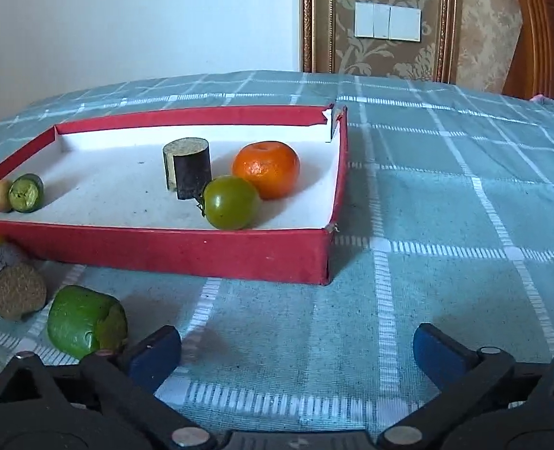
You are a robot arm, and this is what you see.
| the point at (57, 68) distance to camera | 78cm |
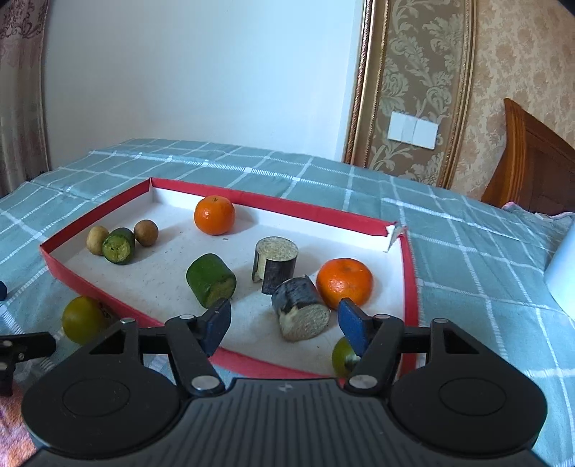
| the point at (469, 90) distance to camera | 63cm |
